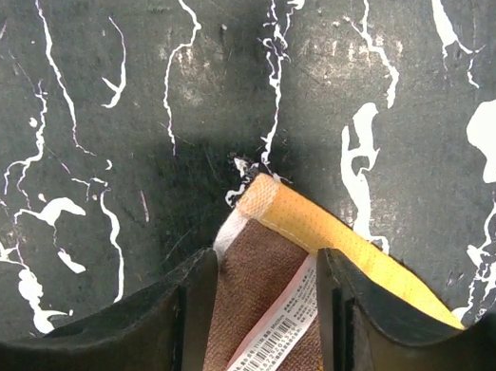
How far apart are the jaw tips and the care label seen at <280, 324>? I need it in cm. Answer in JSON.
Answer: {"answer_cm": 2.5}
